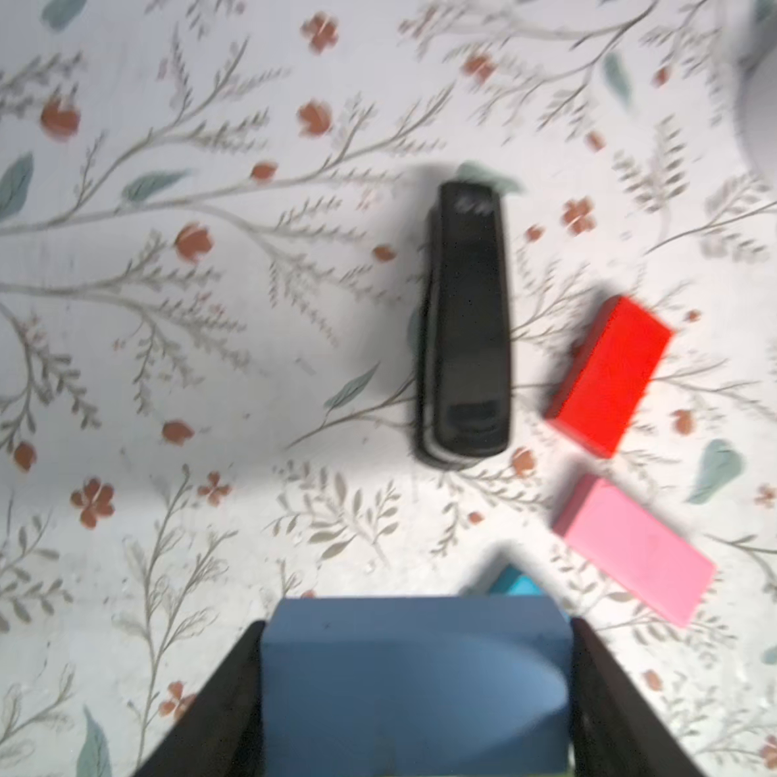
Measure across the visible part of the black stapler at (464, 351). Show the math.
Actual size ≈ 10.0 cm
Edges: (464, 182), (464, 467)
Size in the image = 467 - 182 = 285 px
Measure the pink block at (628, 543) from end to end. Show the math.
Actual size ≈ 6.3 cm
Edges: (570, 499), (700, 598)
Size in the image = √((700 - 570)² + (598 - 499)²) = 163 px
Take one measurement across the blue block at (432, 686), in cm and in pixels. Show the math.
Actual size ≈ 5.8 cm
Edges: (262, 690), (569, 684)
Size in the image = √((569 - 262)² + (690 - 684)²) = 307 px
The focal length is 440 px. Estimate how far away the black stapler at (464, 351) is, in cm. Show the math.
Depth = focal length × actual size / size in the image = 440 × 10.0 / 285 = 15.4 cm
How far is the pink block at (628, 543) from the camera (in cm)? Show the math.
Depth = focal length × actual size / size in the image = 440 × 6.3 / 163 = 17.0 cm
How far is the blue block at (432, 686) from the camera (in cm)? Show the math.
Depth = focal length × actual size / size in the image = 440 × 5.8 / 307 = 8.3 cm
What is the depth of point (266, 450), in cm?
18.1
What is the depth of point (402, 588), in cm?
18.1
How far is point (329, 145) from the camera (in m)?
0.197
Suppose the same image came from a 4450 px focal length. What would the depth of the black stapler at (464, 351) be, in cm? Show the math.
Depth = focal length × actual size / size in the image = 4450 × 10.0 / 285 = 156.1 cm
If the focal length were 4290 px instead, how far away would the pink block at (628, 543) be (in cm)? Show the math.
Depth = focal length × actual size / size in the image = 4290 × 6.3 / 163 = 165.8 cm
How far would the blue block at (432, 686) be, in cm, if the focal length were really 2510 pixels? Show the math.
Depth = focal length × actual size / size in the image = 2510 × 5.8 / 307 = 47.4 cm
